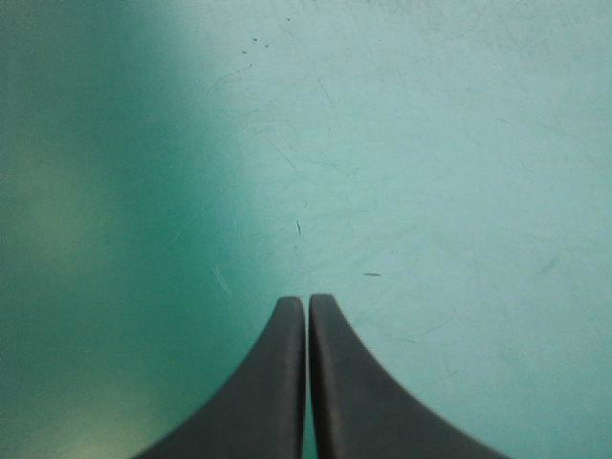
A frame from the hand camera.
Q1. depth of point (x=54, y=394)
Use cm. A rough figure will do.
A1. 24

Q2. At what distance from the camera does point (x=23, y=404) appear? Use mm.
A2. 242

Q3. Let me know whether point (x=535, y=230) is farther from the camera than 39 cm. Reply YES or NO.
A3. NO

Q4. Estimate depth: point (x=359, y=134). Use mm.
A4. 300

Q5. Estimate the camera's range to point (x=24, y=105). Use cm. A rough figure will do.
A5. 31

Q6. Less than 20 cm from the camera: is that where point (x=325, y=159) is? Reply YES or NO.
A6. NO

